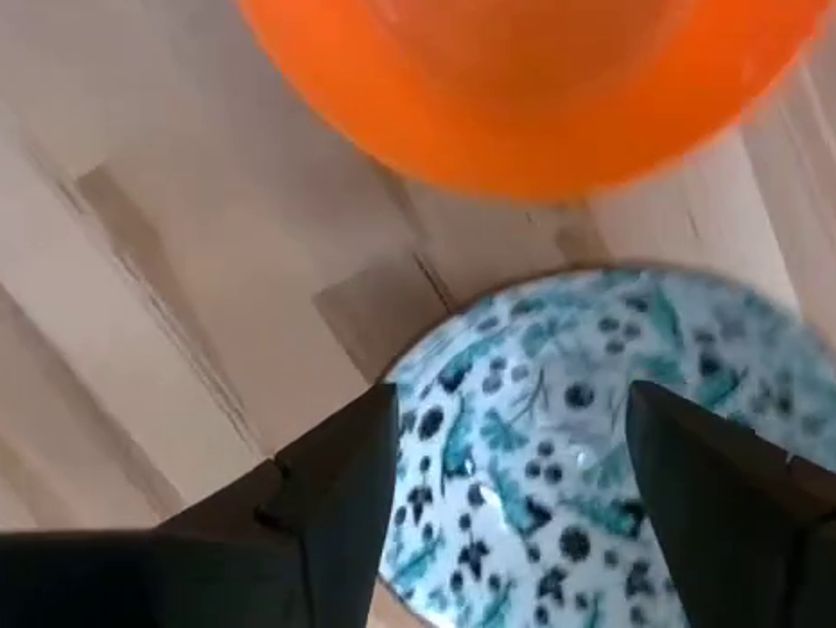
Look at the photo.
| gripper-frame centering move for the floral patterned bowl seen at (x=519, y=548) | 0.3 inches to the right, 3.3 inches down |
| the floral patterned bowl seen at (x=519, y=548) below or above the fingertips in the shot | below |
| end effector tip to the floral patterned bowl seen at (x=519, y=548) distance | 3.9 inches |
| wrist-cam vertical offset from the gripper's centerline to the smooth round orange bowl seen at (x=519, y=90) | 2.2 inches up |
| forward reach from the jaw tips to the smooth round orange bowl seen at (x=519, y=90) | 2.7 inches |
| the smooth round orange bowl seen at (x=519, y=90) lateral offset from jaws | 0.2 inches to the right |
